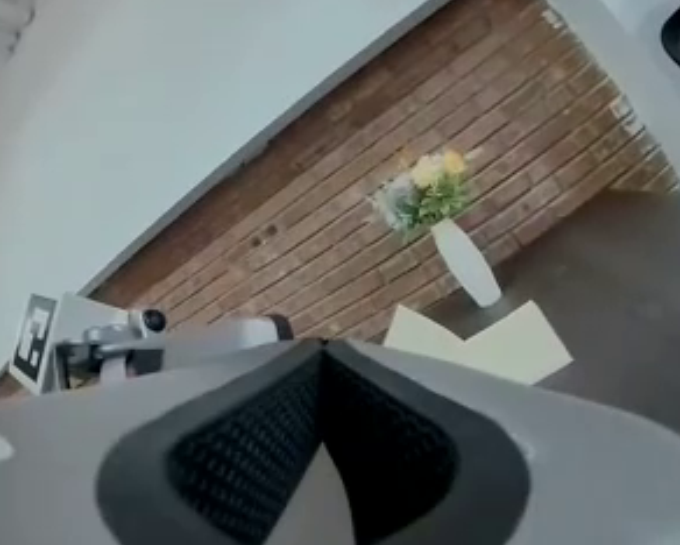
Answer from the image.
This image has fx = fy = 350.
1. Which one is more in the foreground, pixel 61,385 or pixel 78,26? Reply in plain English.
Pixel 61,385 is the nearer one.
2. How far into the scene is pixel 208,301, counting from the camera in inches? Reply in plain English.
That's 48.2 inches.
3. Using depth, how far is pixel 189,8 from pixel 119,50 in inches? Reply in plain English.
Approximately 13.6 inches.
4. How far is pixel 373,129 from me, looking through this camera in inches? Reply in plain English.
Its depth is about 36.4 inches.
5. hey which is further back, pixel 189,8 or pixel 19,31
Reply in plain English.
Farther: pixel 19,31
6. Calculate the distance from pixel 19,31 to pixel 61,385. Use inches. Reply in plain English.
Estimated: 84.6 inches.
